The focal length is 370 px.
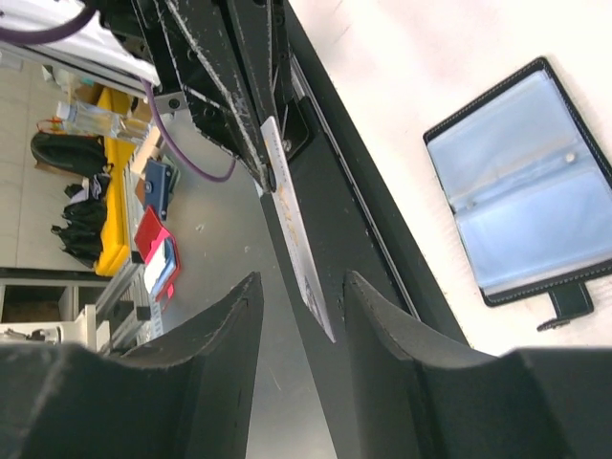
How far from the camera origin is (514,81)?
277 millimetres

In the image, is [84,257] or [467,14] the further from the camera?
[84,257]

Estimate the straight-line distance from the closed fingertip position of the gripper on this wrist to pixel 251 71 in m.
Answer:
0.087

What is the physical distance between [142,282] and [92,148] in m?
2.183

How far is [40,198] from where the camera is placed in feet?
8.063

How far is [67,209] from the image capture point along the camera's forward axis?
2411mm

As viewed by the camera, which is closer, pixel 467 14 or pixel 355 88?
pixel 467 14

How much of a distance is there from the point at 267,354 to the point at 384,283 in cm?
18.6

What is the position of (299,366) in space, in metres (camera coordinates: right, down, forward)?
(-0.008, 0.143, 0.404)

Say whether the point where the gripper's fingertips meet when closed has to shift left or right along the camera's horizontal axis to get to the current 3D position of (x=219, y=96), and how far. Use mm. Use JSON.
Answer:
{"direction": "left", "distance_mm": 42}

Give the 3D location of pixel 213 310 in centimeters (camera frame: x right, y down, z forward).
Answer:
(-2.5, 2.1, 10.2)

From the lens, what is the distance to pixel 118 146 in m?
2.513

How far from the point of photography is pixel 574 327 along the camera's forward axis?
0.235m

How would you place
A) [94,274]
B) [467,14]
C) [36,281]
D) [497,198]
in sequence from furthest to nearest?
[94,274] > [36,281] > [467,14] > [497,198]

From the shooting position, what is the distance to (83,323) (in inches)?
34.47

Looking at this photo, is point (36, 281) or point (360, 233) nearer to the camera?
point (360, 233)

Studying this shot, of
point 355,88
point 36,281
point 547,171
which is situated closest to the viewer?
point 547,171

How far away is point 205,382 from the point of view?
6.4 centimetres

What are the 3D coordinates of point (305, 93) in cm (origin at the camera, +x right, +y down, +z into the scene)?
(-0.2, -17.4, 46.0)

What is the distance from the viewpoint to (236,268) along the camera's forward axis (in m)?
0.518

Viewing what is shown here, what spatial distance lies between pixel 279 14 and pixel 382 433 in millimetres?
190

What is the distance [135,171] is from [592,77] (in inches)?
29.42

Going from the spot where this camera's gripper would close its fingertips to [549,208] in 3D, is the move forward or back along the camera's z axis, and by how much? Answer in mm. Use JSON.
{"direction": "forward", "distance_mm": 97}

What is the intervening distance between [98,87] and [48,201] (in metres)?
1.084

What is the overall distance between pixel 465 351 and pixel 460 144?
259mm

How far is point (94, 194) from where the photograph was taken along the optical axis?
237.1 cm

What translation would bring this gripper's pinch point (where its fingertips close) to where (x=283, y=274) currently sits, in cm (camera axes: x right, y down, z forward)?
(-2.6, 3.0, 29.2)
